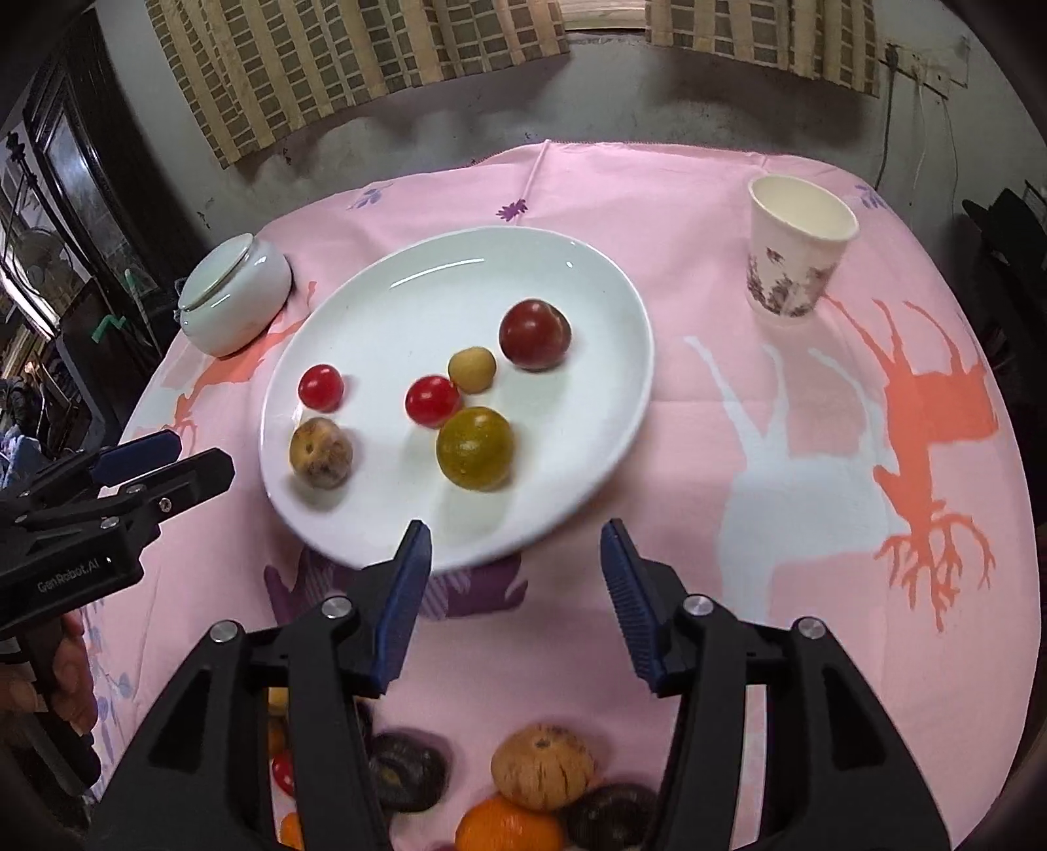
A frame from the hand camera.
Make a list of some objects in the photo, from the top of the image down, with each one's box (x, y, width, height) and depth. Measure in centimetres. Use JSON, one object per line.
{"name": "paper cup", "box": [747, 175, 112, 146], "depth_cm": 15.4}
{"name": "white plate", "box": [260, 226, 394, 346], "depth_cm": 29.2}
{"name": "white ceramic jar", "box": [178, 234, 114, 123], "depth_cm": 29.9}
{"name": "dark red tomato", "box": [499, 299, 73, 72], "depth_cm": 21.4}
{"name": "small yellow fruit", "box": [448, 346, 49, 48], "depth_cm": 22.4}
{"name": "red cherry tomato", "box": [298, 364, 46, 48], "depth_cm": 24.0}
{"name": "dark red tomato", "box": [405, 375, 56, 54], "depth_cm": 21.7}

